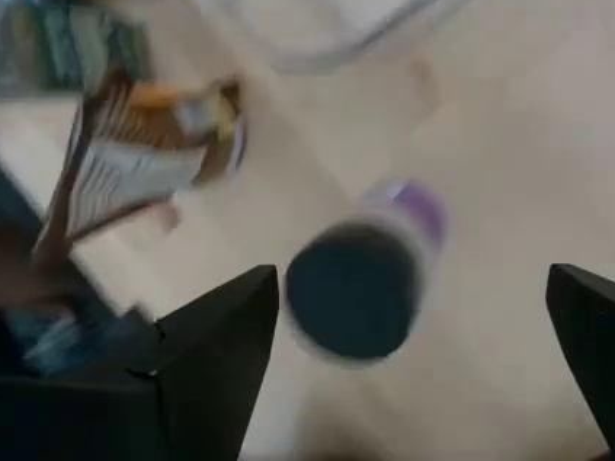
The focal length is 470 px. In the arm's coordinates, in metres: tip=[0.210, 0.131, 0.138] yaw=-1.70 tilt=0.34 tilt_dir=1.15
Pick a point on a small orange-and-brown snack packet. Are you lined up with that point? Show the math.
Small orange-and-brown snack packet: at (137, 156)
Where the gripper would land: (474, 172)
Offset right in the picture: about -0.125 m
Offset up in the picture: about 0.014 m
Picture right, in the arm's axes = (cos(yaw), sin(yaw)) = (cos(-1.70), sin(-1.70)) = (-0.129, -0.992)
Picture up, in the arm's axes = (-sin(yaw), cos(yaw)) = (0.992, -0.129)
Move = offset right * picture right + offset up * picture up = -0.125 * (-0.129, -0.992) + 0.014 * (0.992, -0.129) = (0.030, 0.122) m
New position = tip + move = (0.210, 0.131) + (0.030, 0.122) = (0.240, 0.253) m
Length of the move = sqrt(0.030^2 + 0.122^2) = 0.126 m
Lined up (within 0.02 m)? 0.126 >= 0.02, so no
